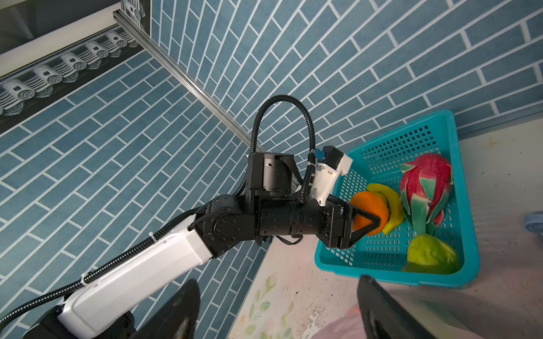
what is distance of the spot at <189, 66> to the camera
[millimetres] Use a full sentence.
From where the picture was taken, the spot at <189, 66> is about 751 millimetres away.
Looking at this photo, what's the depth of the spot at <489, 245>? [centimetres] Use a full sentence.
The spot at <489, 245> lies at roughly 30.9 centimetres from the camera.
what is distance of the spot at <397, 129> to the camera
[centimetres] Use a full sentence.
From where the picture was taken, the spot at <397, 129> is about 49.0 centimetres away.
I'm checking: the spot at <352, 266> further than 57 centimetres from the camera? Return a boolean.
false
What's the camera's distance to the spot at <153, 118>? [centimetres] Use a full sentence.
From the lens, the spot at <153, 118> is about 70.9 centimetres away.
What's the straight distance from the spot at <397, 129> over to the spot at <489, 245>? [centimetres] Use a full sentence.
The distance separating the spot at <397, 129> and the spot at <489, 245> is roughly 28.7 centimetres.
